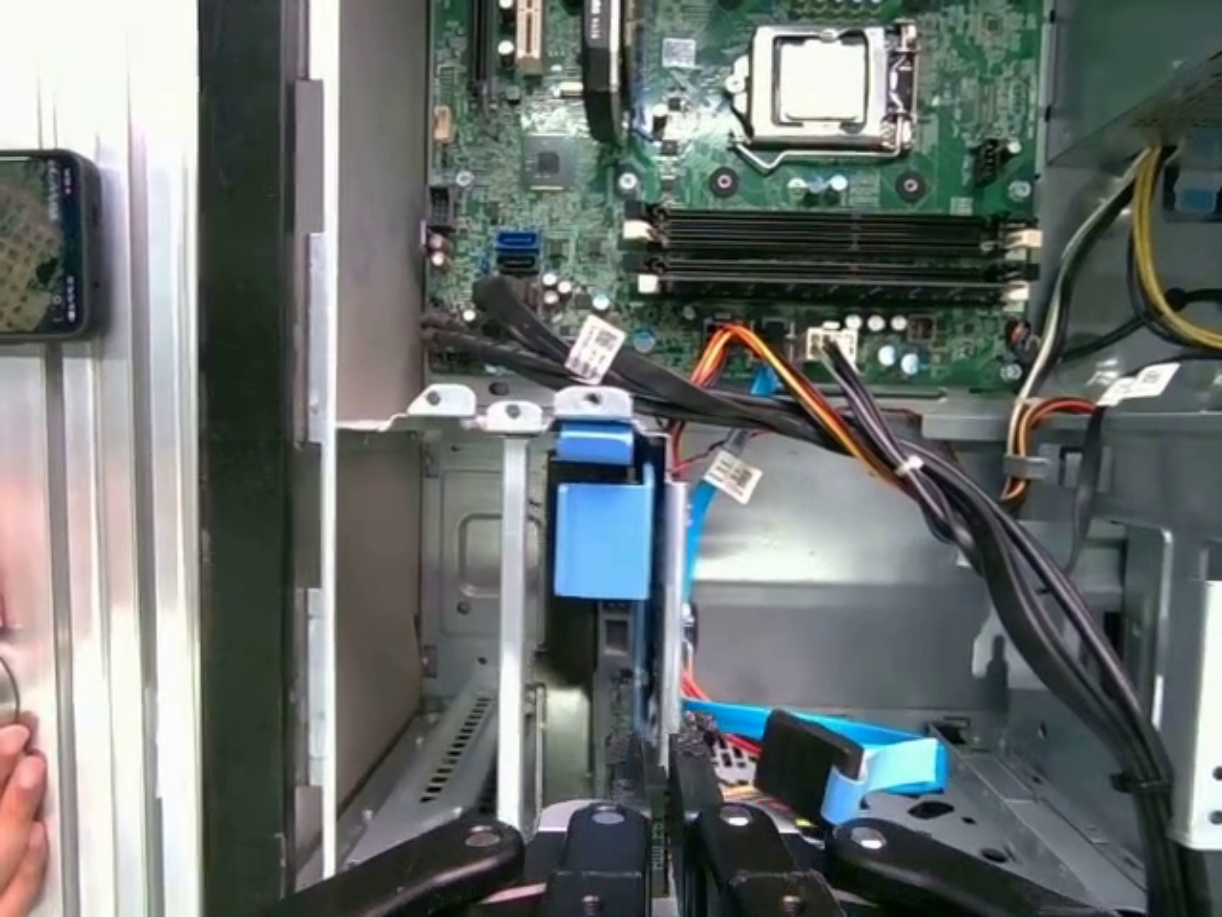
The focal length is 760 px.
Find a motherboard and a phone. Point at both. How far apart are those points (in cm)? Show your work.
Motherboard: at (799, 170), depth ≈ 30.3 cm
Phone: at (48, 186), depth ≈ 31.6 cm
Difference in the image plane ≈ 31.4 cm
Depth difference = 31.6 − 30.3 = 1.3 cm
Distance = √(difference in the image plane² + depth difference²) = √(31.4² + 1.3²) = 31.4 cm
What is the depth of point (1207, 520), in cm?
20.6
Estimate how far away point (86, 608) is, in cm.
34.0
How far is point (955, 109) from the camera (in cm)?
30.0
